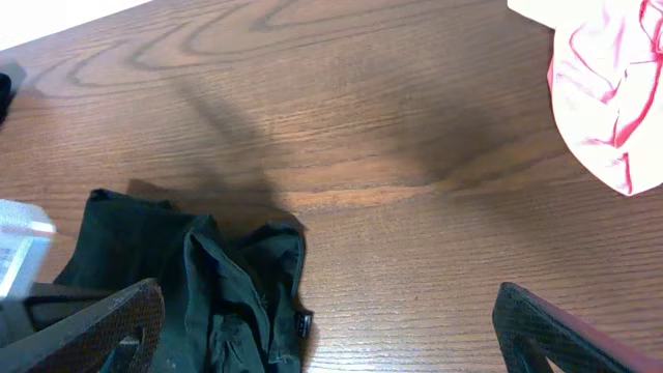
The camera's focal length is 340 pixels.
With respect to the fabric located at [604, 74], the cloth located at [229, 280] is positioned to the left in the frame.
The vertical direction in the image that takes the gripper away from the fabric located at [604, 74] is down.
